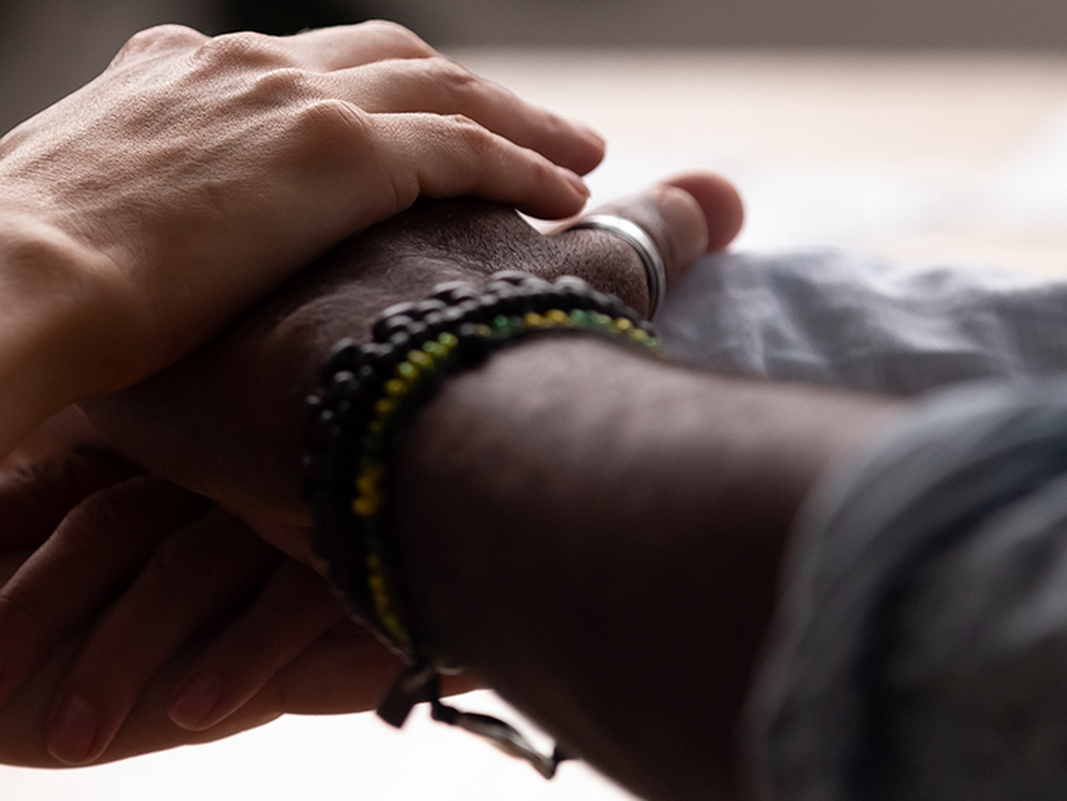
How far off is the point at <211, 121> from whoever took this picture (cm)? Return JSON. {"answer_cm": 46.1}
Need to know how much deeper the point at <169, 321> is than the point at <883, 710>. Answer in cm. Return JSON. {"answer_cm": 14.0}
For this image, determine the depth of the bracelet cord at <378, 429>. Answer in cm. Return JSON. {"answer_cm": 38.0}
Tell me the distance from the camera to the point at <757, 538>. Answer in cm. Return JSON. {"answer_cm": 30.6}
